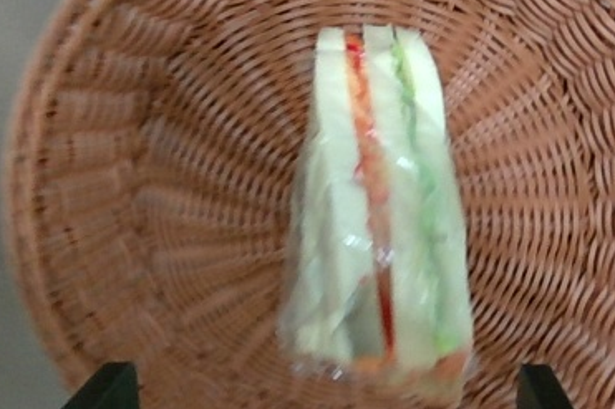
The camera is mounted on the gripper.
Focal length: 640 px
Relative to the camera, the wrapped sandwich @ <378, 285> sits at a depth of 20.7 cm.
